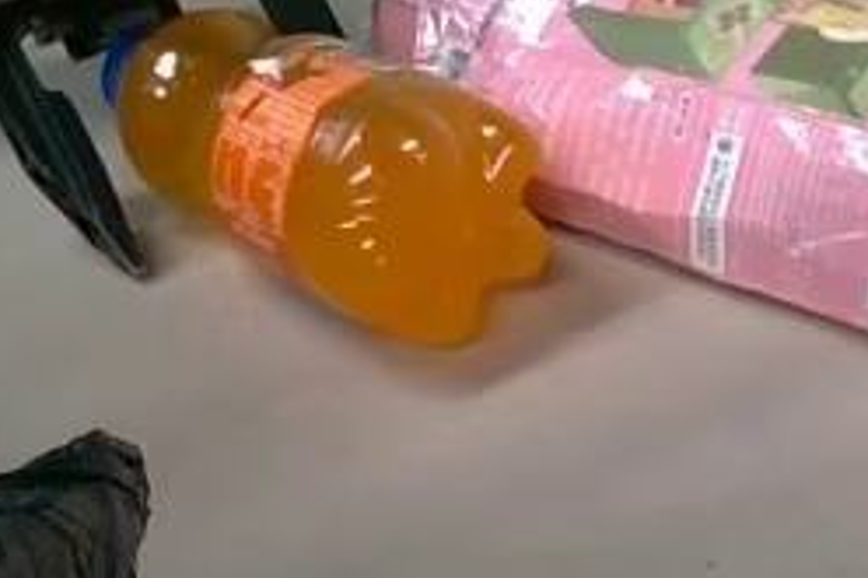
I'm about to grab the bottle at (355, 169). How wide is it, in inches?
Around 2.0 in
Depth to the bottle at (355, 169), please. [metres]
Around 0.315 m
